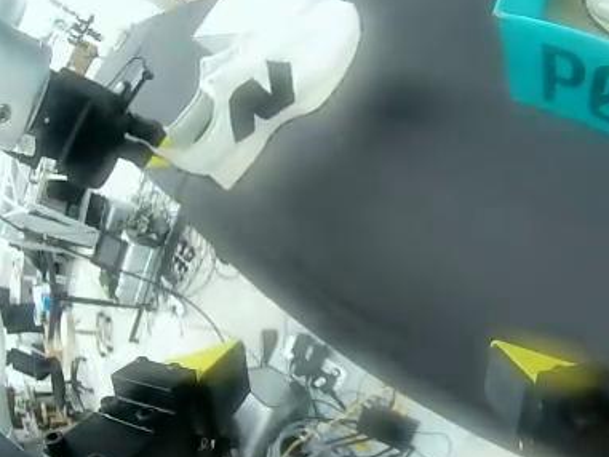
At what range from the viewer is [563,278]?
0.285 metres

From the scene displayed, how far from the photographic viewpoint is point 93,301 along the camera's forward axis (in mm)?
1888

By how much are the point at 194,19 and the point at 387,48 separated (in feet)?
3.145

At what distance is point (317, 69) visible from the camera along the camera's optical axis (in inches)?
13.79

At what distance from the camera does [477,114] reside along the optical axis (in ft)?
1.258

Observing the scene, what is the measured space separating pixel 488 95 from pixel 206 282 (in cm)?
172.3

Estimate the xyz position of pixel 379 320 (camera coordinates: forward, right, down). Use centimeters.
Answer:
(41.1, 9.2, 11.7)

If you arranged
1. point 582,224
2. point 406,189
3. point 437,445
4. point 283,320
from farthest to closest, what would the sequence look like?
1. point 283,320
2. point 437,445
3. point 406,189
4. point 582,224

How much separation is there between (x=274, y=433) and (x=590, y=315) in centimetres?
112.9

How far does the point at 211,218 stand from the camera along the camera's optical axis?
0.662 m

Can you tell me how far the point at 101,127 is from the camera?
0.243 m

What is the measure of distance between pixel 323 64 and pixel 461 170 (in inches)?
8.34

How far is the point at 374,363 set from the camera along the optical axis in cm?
40.2

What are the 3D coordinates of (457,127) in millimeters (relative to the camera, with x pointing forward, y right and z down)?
(397, 197, -136)

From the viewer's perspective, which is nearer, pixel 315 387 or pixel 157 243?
pixel 315 387

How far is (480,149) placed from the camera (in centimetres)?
37.3

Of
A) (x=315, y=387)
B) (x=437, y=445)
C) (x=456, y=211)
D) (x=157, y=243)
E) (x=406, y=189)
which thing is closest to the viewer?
(x=456, y=211)

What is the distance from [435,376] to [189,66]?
1.040 m

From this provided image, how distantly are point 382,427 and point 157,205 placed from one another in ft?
6.274

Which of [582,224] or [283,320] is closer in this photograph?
[582,224]

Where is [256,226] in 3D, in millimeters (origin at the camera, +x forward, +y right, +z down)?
(577, -83, -4)

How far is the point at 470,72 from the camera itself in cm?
39.9
